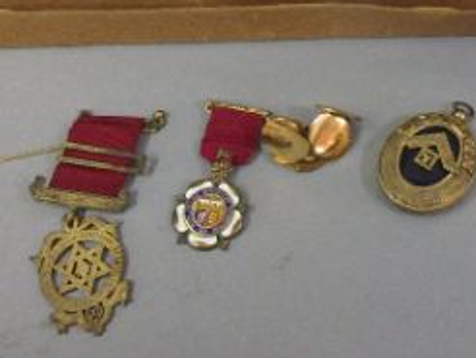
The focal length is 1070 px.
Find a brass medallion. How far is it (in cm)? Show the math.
Location: (82, 273)
Edges: (80, 213), (86, 329)
Span in pixels = sqrt((86 - 80)**2 + (329 - 213)**2) = 116 px
Real span ~ 5.2 cm
Distance = focal length * real span / span in pixels = 1070 * 5.2 / 116 = 48.0 cm
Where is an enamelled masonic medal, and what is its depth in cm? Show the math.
Location: (82, 235)
Edges: (64, 331), (103, 117)
Span in pixels = sqrt((103 - 64)**2 + (331 - 117)**2) = 218 px
Real span ~ 9.9 cm
Distance = focal length * real span / span in pixels = 1070 * 9.9 / 218 = 48.6 cm
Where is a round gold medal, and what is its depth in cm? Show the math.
Location: (430, 161)
Edges: (393, 202), (473, 111)
Span in pixels = sqrt((473 - 393)**2 + (202 - 111)**2) = 121 px
Real span ~ 5.7 cm
Distance = focal length * real span / span in pixels = 1070 * 5.7 / 121 = 50.4 cm
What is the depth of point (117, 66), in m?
0.541
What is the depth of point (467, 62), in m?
0.547
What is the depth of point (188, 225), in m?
0.491
